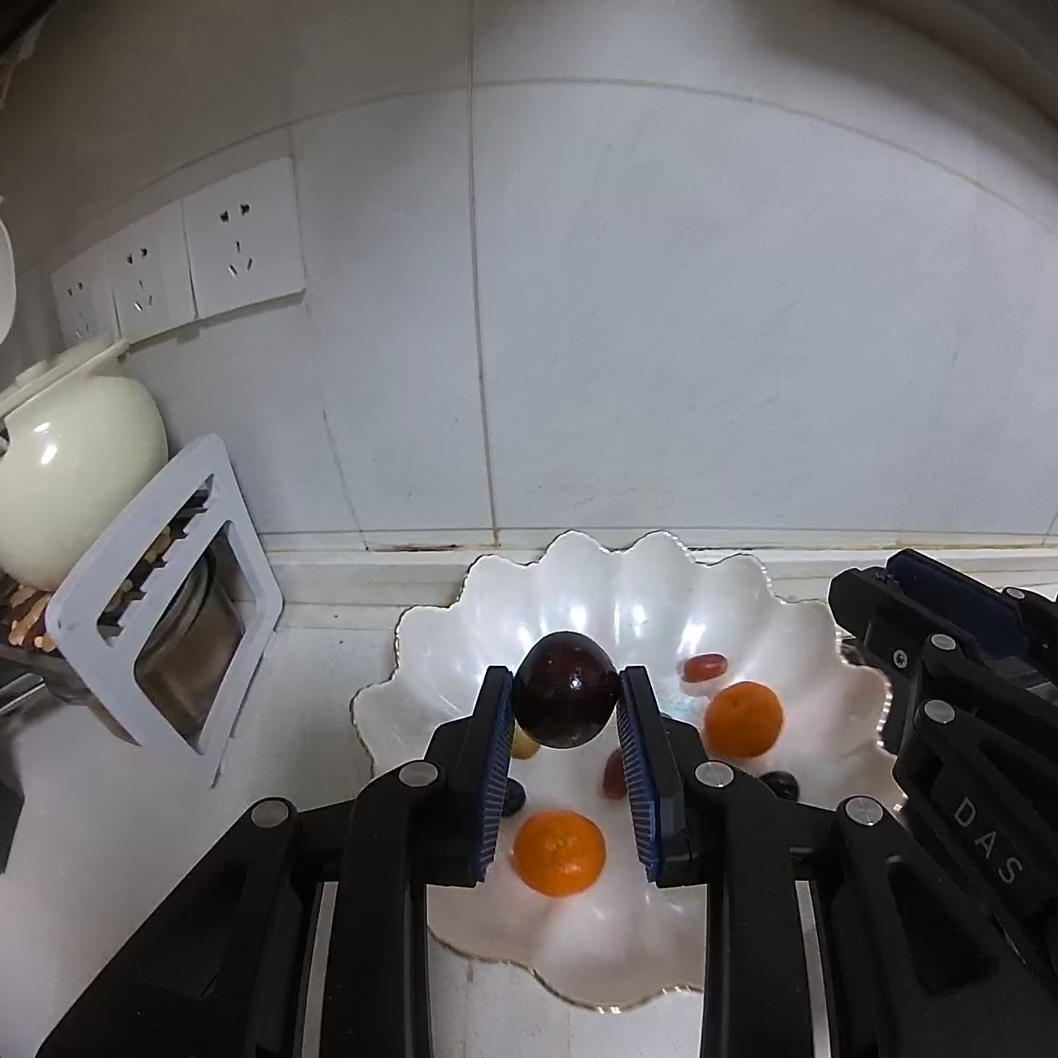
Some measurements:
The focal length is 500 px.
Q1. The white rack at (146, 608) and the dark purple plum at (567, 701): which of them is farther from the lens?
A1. the white rack

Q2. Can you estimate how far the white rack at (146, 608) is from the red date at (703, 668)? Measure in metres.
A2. about 0.341 m

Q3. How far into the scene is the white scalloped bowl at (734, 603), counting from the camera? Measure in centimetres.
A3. about 32.4 cm

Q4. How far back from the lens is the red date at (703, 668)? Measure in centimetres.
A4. about 31.3 cm

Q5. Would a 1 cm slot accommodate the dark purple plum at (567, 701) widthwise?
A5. no

